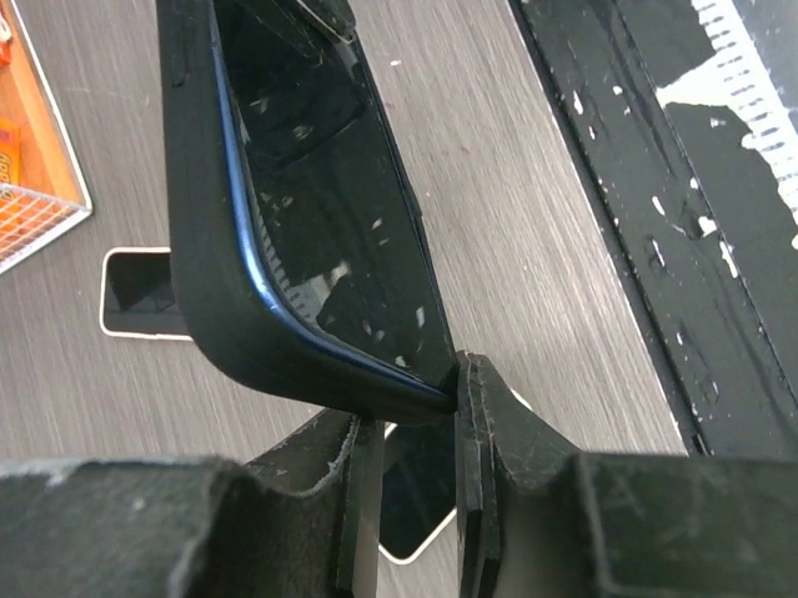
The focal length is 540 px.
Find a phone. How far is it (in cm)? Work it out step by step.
Pixel: (139, 313)
Opposite edges: (144, 247), (144, 337)
Apparent size = 337 - 247 = 90 px
True size ≈ 7.6 cm
Distance from the camera = focal length · true size / apparent size = 540 · 7.6 / 90 = 45.6 cm
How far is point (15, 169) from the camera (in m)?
0.485
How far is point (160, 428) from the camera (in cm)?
45.3
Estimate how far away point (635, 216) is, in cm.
37.6
